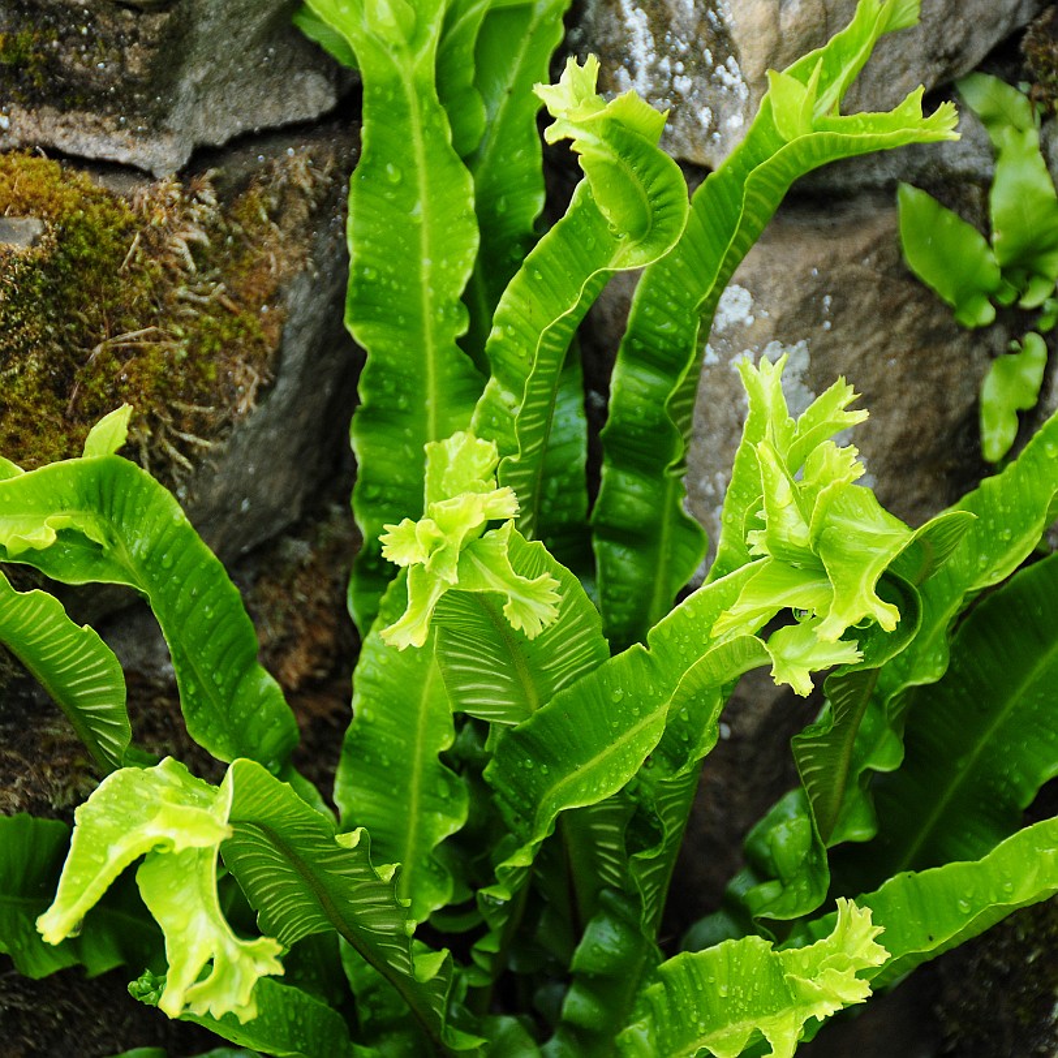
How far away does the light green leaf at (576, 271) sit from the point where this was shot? Roughly 602 millimeters from the viewpoint.
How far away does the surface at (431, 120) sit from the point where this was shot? Roughly 640 millimeters from the viewpoint.
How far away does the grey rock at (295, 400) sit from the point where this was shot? Roughly 685 millimeters from the viewpoint.
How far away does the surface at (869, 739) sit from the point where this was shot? Roughly 623 millimeters from the viewpoint.
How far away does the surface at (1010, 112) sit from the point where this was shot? Roughly 678 millimeters from the viewpoint.
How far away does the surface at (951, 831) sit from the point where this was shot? Roughly 649 millimeters from the viewpoint.
